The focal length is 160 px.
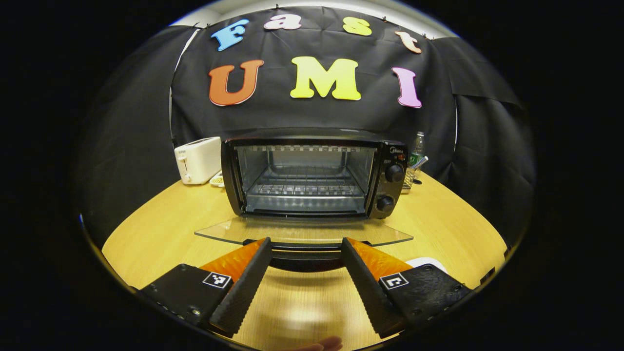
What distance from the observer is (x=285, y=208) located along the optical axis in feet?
0.988

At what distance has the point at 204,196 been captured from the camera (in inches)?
15.06

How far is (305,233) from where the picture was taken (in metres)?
0.275

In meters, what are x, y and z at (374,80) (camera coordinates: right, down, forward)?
(0.330, -0.575, 0.595)

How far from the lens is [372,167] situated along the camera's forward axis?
0.242 metres

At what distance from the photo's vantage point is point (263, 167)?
404 millimetres

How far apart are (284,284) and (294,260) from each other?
0.090 metres

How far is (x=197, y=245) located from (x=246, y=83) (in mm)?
772

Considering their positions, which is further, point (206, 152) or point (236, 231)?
point (206, 152)

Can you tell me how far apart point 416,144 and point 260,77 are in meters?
0.775

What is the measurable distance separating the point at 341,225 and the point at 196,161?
0.485 meters

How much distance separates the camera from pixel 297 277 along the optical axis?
0.185 m

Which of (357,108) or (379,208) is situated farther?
(357,108)

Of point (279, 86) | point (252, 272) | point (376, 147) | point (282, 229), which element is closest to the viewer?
point (252, 272)

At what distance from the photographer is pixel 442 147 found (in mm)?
646

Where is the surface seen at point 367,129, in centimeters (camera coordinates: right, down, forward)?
(27.7, -27.1, 68.7)

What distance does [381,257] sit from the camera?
0.101 m
